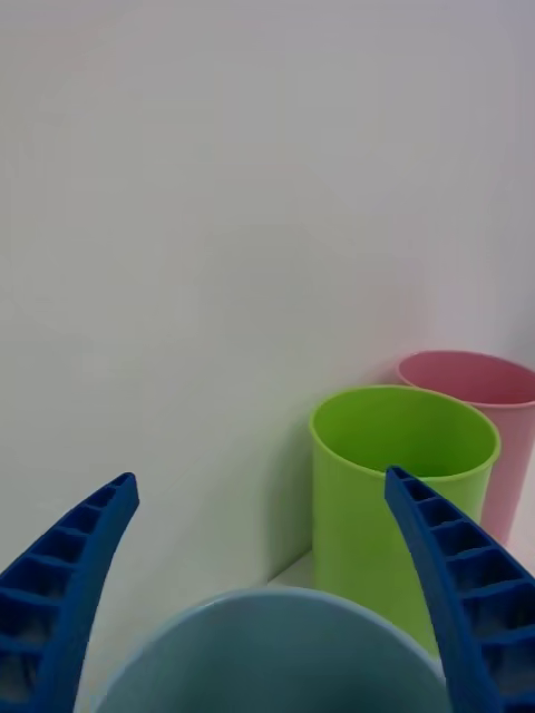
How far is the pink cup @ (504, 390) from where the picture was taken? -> 539 millimeters
